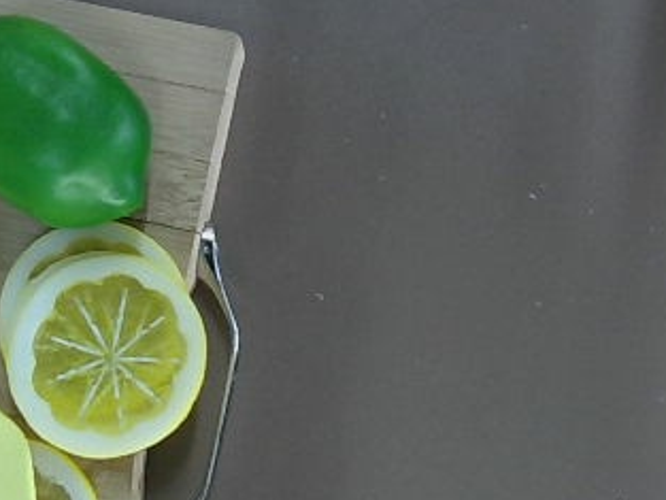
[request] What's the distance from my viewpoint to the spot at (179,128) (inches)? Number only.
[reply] 12.2
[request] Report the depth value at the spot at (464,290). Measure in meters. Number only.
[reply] 0.319
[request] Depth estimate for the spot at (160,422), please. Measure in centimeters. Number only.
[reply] 28.0
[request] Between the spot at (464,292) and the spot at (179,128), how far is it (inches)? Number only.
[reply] 4.1
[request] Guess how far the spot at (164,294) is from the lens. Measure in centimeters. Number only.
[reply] 28.5
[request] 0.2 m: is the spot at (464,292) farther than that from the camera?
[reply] yes
